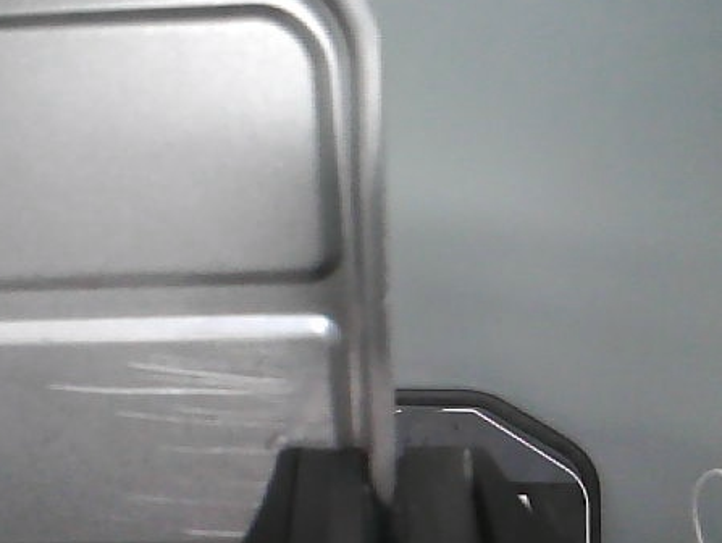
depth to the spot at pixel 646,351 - 89.8 centimetres.
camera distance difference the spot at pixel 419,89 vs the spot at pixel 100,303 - 80.1 centimetres.
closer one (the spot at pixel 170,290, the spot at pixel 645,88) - The spot at pixel 170,290.
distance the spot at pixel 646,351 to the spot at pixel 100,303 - 85.8 centimetres.
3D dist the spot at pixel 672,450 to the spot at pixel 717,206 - 27.7 centimetres.
